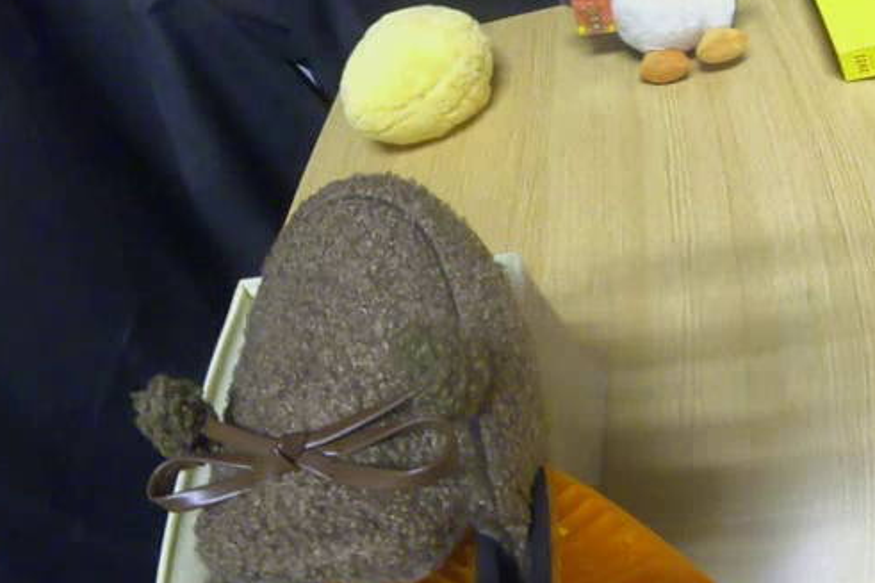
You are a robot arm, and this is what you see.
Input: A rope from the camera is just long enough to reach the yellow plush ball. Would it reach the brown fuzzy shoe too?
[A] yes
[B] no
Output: [A]
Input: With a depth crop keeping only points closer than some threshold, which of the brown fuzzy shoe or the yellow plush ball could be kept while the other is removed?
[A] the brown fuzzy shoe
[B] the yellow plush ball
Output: [A]
